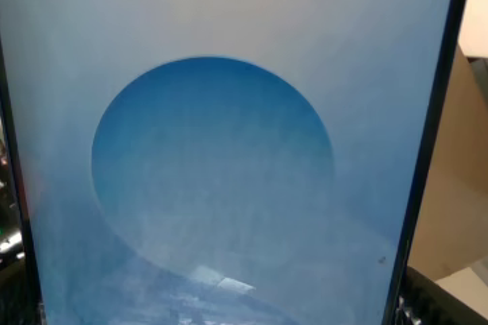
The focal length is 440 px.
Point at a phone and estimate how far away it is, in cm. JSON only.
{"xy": [223, 23], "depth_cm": 6.8}
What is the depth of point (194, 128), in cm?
7.4
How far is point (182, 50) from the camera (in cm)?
7.0
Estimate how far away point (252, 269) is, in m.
0.08
